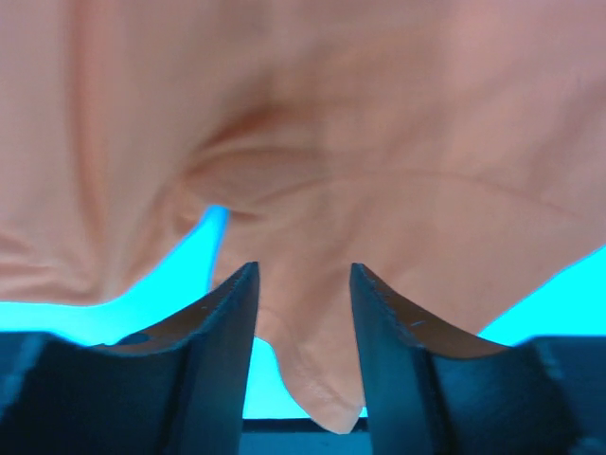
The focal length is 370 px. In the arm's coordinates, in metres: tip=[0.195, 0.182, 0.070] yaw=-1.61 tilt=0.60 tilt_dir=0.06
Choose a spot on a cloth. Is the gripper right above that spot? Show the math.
Cloth: at (418, 139)
Going straight down, the gripper lands at: (309, 227)
Gap right in the image ≈ 0.056 m
Gap up in the image ≈ 0.047 m
Image right, in the arm's axes = (cos(yaw), sin(yaw)) = (cos(-1.61), sin(-1.61)) = (-0.039, -0.999)
Image up, in the arm's axes = (-sin(yaw), cos(yaw)) = (0.999, -0.039)
Move = gap right × image right + gap up × image up = 0.056 × (-0.039, -0.999) + 0.047 × (0.999, -0.039) = (0.045, -0.058) m
Goal = tip + move = (0.195, 0.182) + (0.045, -0.058) = (0.240, 0.124) m
Length of the move = √(0.045² + (-0.058)²) = 0.073 m
Lined up (within 0.02 m)? 0.073 ≥ 0.02, so no
